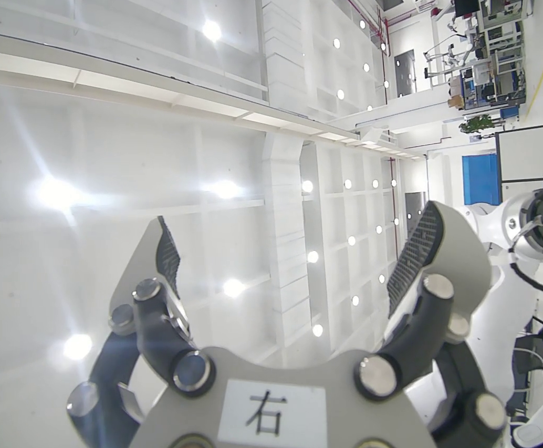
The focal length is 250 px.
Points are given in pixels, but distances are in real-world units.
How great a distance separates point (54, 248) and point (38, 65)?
1.569 meters

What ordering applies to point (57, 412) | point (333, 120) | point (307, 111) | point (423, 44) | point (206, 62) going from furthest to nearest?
point (423, 44) → point (333, 120) → point (307, 111) → point (206, 62) → point (57, 412)

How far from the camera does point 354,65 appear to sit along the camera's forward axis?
16.333ft

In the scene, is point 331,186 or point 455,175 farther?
point 455,175

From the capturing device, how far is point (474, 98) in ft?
14.144

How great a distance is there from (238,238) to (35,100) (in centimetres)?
262.7

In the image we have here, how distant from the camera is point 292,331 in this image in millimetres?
4072

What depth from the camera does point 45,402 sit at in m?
2.230

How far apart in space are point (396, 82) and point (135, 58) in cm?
586.0

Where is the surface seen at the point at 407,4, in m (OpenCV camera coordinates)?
(3.035, -4.832, 4.895)

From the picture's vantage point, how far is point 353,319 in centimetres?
511.6

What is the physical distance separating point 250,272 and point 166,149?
202.3 centimetres

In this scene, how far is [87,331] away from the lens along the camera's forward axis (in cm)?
248.0

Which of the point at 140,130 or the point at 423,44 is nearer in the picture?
the point at 140,130

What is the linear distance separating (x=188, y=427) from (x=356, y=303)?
562.7 cm

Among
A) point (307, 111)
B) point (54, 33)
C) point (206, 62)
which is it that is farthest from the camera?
point (307, 111)

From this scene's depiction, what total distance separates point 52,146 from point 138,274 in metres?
2.980

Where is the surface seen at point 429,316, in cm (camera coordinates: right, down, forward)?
(4.2, 2.4, 6.6)

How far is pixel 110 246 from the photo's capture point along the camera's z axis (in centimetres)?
258.8

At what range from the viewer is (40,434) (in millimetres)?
2181

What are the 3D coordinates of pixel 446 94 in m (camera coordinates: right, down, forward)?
(3.209, -2.341, 4.234)

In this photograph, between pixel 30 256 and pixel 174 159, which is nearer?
pixel 30 256

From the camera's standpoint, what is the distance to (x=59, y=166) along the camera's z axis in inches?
88.57
